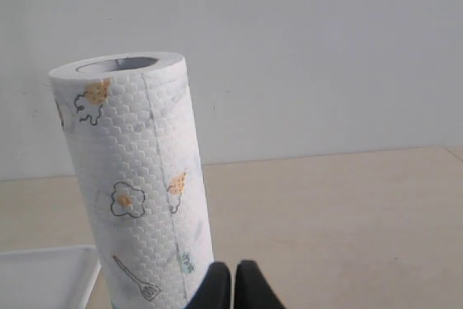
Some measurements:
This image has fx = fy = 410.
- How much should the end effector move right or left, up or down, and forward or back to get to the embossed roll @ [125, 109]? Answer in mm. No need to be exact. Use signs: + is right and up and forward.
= (-58, 31, 121)
